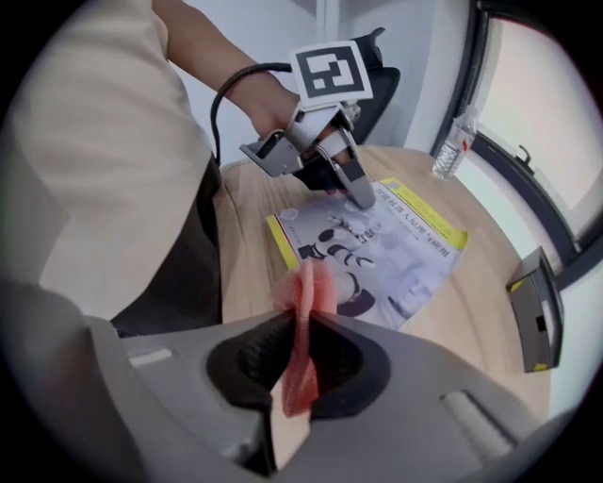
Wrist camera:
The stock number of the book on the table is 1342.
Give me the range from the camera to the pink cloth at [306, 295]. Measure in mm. 108 mm
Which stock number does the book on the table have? It's 1342.
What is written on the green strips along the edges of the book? The strips are yellow, not green.
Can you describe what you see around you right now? A pinkish-red piece of fabric is held in my gripper above a light wood-coloured table, where a book with a cartoon cover is lying. A person in pale clothing stands on the left, with a hand at a metal gripper device that carries a black and white square marker. A clear bottle and a dark grey box-like object are near the table's right edge, beside a window.
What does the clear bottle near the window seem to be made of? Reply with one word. Plastic
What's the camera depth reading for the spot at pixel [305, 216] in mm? 188 mm
